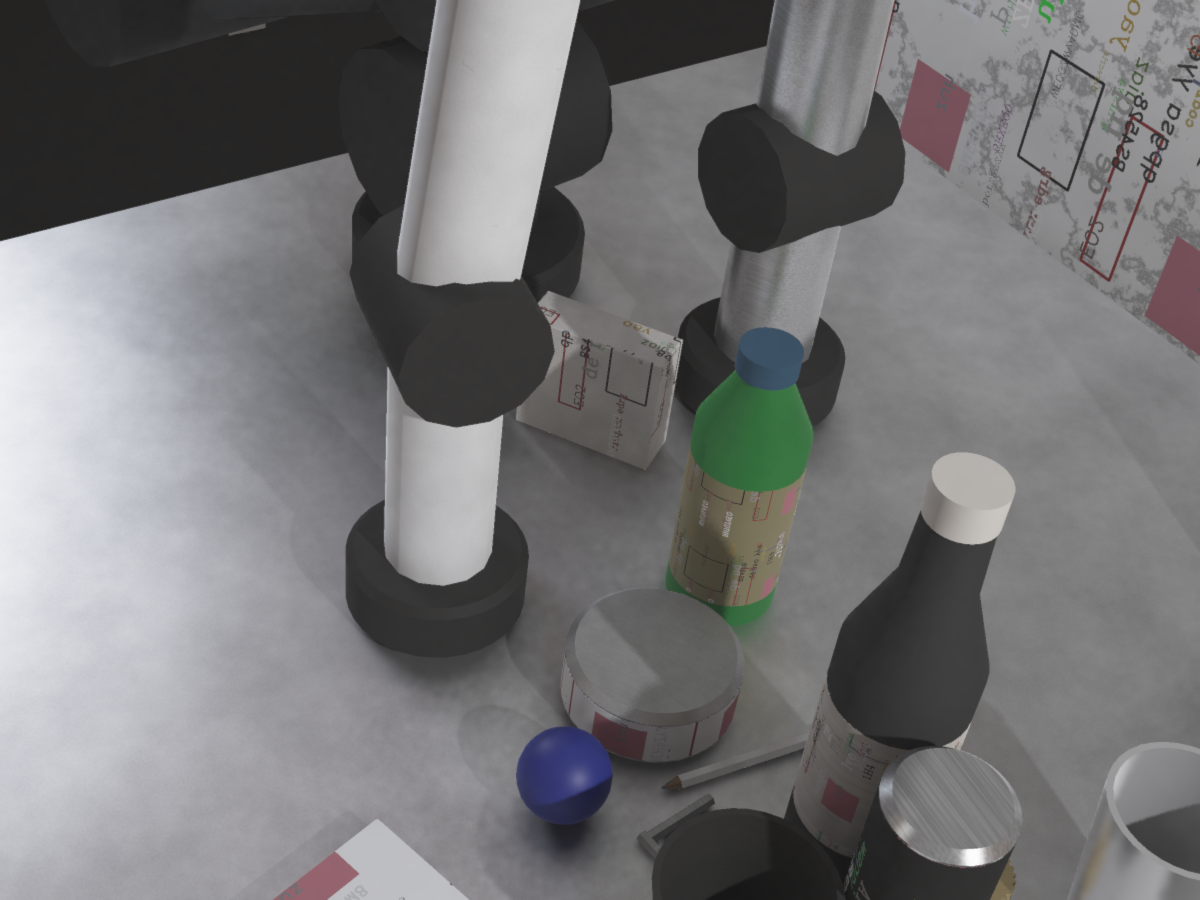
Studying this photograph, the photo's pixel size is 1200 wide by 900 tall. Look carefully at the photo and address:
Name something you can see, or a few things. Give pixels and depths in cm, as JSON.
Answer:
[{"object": "box", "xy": [605, 382], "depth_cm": 89.1}, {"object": "bottle", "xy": [743, 481], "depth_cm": 77.0}]

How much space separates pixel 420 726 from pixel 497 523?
11.2cm

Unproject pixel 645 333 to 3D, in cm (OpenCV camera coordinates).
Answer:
(2.4, -6.3, 88.7)

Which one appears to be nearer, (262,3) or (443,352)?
(443,352)

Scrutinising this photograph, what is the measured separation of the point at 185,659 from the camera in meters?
0.785

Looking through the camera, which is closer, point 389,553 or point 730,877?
point 730,877

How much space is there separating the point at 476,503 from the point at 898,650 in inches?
8.94

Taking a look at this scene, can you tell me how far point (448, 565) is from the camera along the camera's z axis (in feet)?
2.565

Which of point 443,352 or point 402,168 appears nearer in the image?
point 443,352

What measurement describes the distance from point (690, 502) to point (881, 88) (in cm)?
70.8

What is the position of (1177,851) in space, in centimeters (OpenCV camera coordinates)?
(24.4, 17.0, 69.8)

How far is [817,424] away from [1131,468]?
0.185 metres

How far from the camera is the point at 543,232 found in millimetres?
1018

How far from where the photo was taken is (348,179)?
1.101 metres

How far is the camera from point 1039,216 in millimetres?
1292

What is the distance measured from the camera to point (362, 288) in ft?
2.335

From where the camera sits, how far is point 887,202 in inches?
34.84

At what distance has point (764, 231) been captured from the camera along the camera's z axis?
2.812 ft
